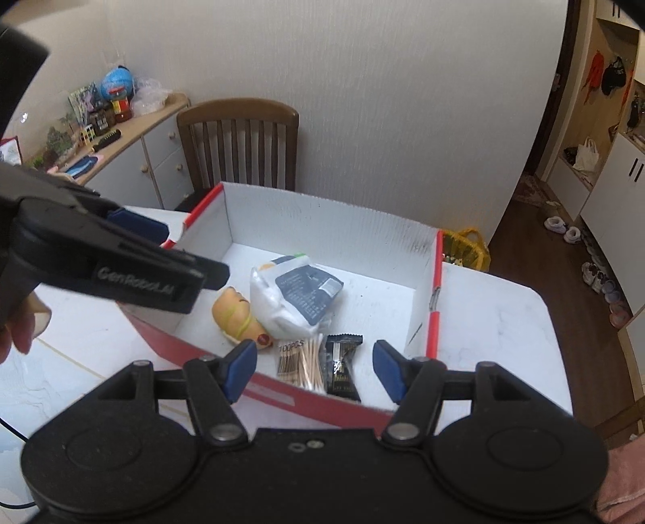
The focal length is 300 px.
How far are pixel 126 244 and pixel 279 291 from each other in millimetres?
193

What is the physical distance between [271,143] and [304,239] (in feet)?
2.455

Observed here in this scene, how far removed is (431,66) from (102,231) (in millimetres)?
1009

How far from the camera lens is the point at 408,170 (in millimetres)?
1046

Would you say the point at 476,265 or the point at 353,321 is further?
the point at 476,265

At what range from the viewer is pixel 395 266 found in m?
0.380

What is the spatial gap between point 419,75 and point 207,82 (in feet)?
2.420

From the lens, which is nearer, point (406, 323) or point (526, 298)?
point (406, 323)

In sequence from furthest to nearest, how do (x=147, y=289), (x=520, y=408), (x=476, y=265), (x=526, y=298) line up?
1. (x=476, y=265)
2. (x=526, y=298)
3. (x=147, y=289)
4. (x=520, y=408)

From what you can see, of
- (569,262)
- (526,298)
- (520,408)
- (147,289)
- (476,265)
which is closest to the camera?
(520,408)

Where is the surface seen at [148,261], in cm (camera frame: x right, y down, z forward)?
(-7.2, -0.6, 11.3)

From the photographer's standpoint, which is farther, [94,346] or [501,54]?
[501,54]

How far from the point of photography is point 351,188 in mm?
1154

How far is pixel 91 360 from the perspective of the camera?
304 mm

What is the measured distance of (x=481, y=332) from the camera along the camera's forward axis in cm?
35.7

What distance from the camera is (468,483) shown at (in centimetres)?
3.8

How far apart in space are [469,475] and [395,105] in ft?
3.444

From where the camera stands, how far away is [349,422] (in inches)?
9.57

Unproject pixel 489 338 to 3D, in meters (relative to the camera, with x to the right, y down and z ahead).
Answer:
(0.232, 0.085, 0.349)

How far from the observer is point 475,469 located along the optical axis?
0.041 metres

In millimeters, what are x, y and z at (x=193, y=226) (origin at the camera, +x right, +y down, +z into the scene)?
(-145, -57, 329)

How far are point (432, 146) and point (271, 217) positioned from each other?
0.833 m

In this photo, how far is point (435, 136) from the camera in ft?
3.020
